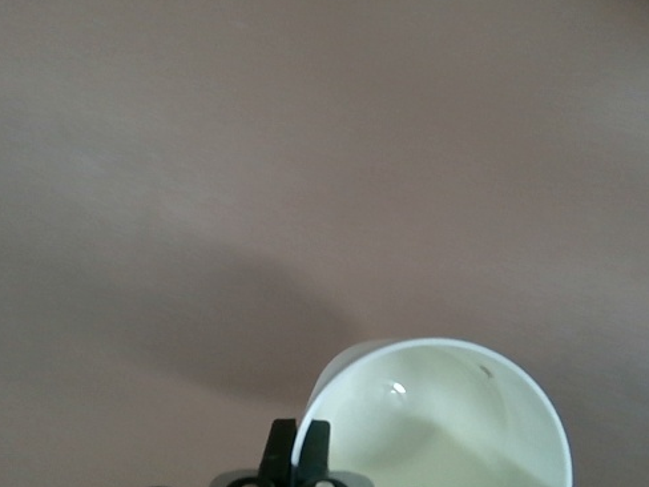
Query: Depth-wise, how much farther is pixel (365, 252) than the cup @ (447, 434)?
Result: approximately 74 mm
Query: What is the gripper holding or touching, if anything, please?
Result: The rim of a white cup.
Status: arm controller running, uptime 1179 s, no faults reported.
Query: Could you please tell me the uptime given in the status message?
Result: The reported uptime is 1179 s.
Query: What depth would a depth sensor at the camera report for pixel (474, 465)?
Result: approximately 184 mm
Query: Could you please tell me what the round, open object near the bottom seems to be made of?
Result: Probably glazed ceramic, or possibly smooth plastic.
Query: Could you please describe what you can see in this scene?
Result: A round, open white container that looks like a cup or mug sits at the bottom of the view, with black gripper fingers at its left rim. The rest of the view is a plain, brownish-grey surface with a soft shadow falling to the left.
